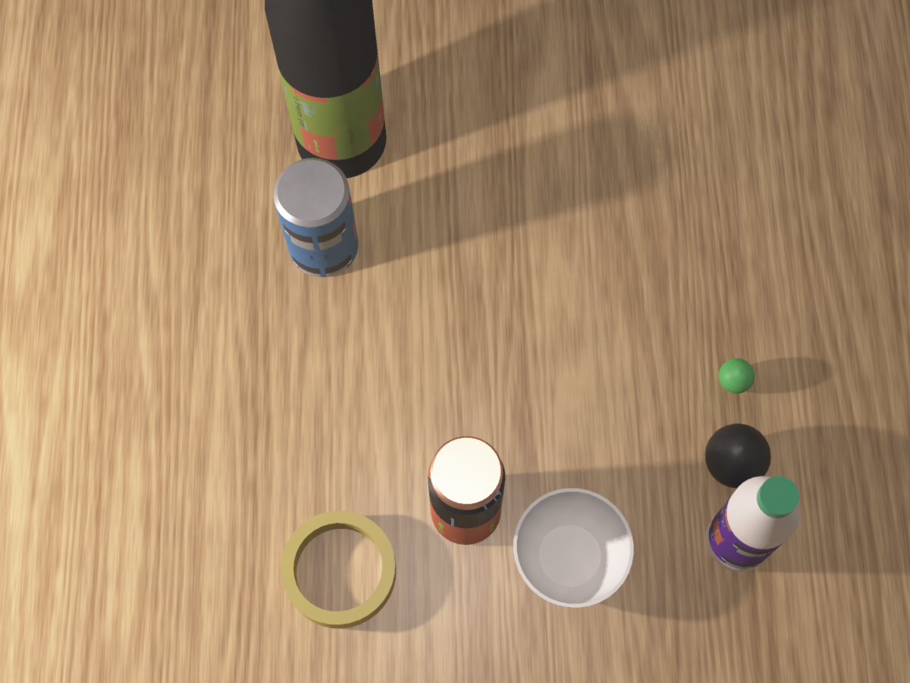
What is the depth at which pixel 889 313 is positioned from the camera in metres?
1.285

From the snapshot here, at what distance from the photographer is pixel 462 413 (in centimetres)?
125.4

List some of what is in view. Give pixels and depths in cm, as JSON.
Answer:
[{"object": "bottle", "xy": [754, 523], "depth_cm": 108.1}, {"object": "ball", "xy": [737, 454], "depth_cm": 118.3}]

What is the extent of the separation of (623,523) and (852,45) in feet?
1.824

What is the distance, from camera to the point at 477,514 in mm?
1098

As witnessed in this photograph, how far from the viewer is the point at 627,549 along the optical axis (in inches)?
46.33

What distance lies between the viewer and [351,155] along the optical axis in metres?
1.294

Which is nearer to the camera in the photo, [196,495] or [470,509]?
[470,509]

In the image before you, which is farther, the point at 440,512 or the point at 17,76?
the point at 17,76

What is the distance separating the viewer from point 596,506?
119.7 centimetres

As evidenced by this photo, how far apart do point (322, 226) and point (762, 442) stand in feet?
1.384

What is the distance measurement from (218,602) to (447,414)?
26.1 centimetres

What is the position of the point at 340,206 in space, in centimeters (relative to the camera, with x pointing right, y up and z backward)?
(-9.8, 11.6, -119.1)

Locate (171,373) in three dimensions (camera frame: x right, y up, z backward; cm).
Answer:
(-25.9, -3.0, -126.8)

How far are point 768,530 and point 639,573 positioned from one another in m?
0.160

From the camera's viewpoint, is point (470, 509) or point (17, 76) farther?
point (17, 76)

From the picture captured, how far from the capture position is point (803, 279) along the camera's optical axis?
4.255 feet

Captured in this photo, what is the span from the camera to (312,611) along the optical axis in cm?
117.1
